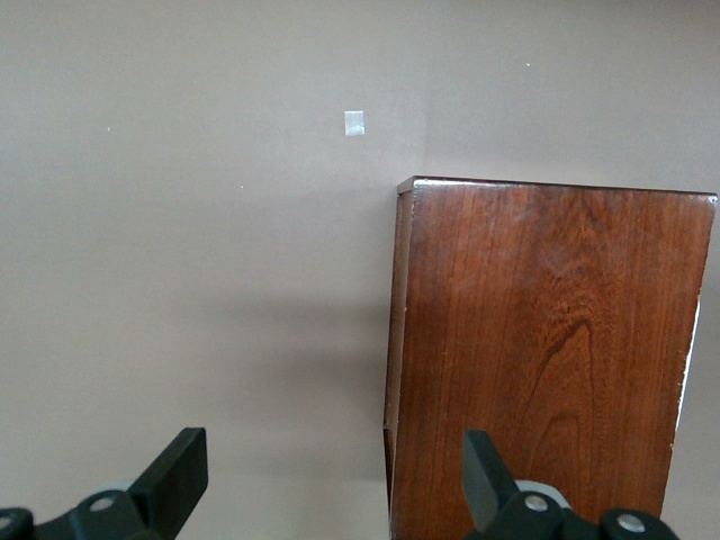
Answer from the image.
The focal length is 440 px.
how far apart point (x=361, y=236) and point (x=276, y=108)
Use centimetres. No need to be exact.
20 centimetres

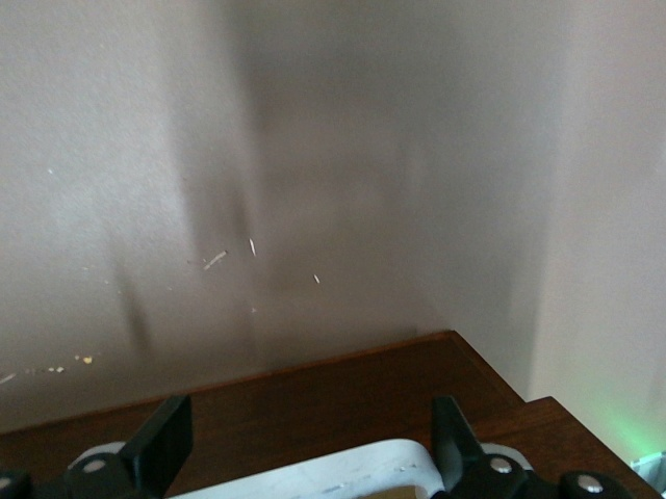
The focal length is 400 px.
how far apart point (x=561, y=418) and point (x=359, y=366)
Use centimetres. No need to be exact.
12 centimetres

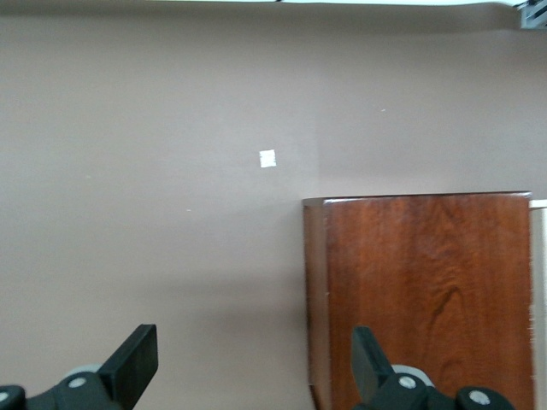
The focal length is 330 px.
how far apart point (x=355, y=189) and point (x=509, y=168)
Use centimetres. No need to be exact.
30 centimetres

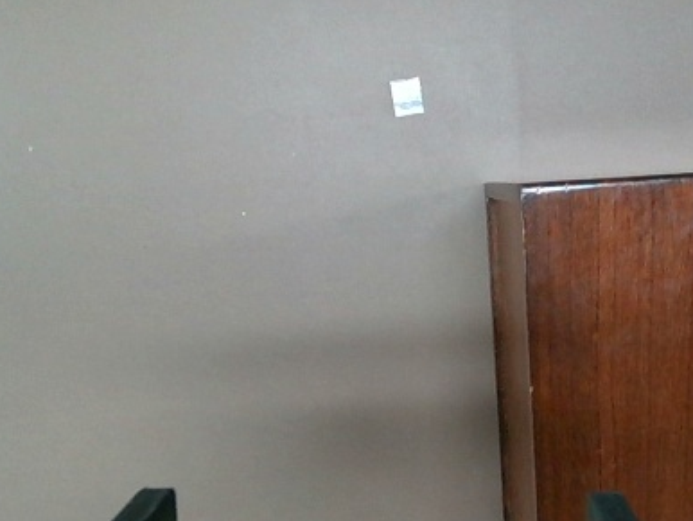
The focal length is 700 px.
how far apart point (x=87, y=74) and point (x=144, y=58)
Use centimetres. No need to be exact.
5 centimetres

